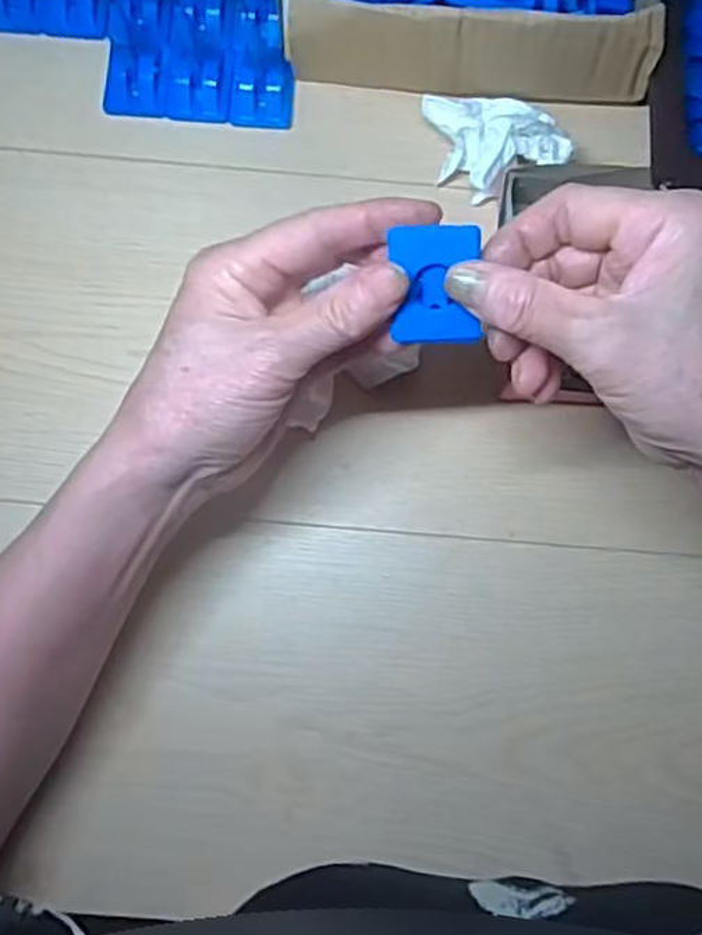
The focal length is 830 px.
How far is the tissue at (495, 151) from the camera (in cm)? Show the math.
Endpoints: (421, 99), (573, 158)
True span ≈ 8.8 cm
Span in pixels = √((573 - 421)² + (158 - 99)²) = 163 px
Distance = focal length · true span / span in pixels = 830 · 8.8 / 163 = 44.8 cm
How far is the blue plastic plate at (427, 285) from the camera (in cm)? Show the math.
Endpoints: (434, 224), (434, 345)
True span ≈ 4.6 cm
Span in pixels = 345 - 224 = 121 px
Distance = focal length · true span / span in pixels = 830 · 4.6 / 121 = 31.6 cm
